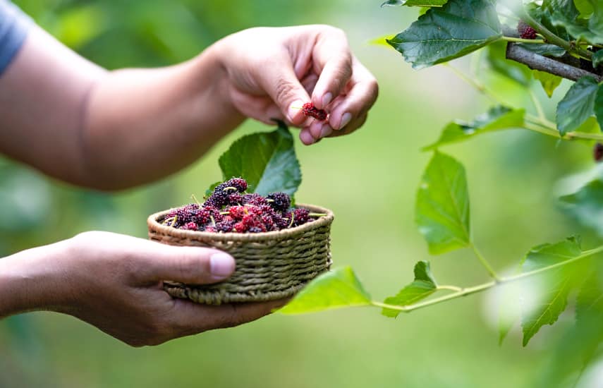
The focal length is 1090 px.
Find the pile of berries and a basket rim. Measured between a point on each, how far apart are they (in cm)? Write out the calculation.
Pile of berries: pixel (238, 211), depth ≈ 88.1 cm
Basket rim: pixel (241, 235), depth ≈ 82.8 cm
Gap across the image ≈ 1.8 cm
Depth gap = 88.1 − 82.8 = 5.3 cm
Distance = √(gap across the image² + depth gap²) = √(1.8² + 5.3²) = 5.6 cm
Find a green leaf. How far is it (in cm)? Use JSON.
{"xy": [548, 283], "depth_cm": 65.1}
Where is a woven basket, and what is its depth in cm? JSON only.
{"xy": [255, 259], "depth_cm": 84.0}
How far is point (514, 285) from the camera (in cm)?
66.3
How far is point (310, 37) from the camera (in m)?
1.014
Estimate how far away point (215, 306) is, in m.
0.866
